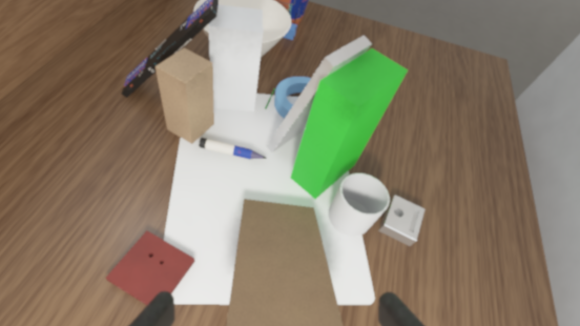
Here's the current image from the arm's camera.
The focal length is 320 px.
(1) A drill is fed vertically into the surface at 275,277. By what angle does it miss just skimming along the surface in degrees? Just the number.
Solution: 62
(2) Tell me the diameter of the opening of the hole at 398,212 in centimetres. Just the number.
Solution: 1.6
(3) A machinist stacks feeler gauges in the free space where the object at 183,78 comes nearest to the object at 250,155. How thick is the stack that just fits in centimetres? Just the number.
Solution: 1.0
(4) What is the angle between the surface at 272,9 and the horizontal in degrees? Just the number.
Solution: 59
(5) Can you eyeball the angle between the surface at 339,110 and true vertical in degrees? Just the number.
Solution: 0
